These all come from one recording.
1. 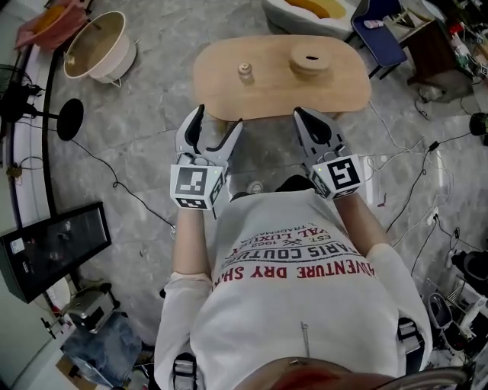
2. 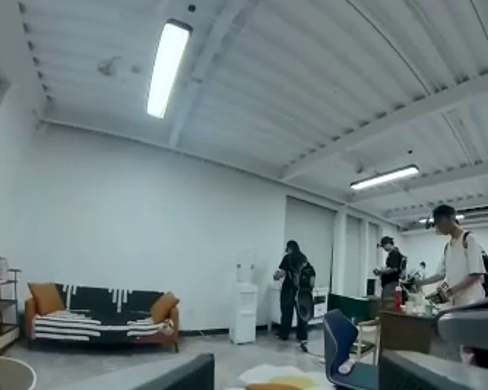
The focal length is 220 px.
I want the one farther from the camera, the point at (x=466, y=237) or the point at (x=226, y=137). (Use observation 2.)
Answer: the point at (x=226, y=137)
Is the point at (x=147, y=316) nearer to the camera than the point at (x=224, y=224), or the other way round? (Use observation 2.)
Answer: the point at (x=147, y=316)
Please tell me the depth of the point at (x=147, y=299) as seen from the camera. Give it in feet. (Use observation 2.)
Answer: 9.1 feet
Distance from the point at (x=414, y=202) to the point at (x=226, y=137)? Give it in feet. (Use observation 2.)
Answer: 14.6 feet
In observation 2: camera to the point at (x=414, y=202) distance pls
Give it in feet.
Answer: 14.2 feet
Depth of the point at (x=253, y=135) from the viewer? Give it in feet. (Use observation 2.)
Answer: 10.7 feet
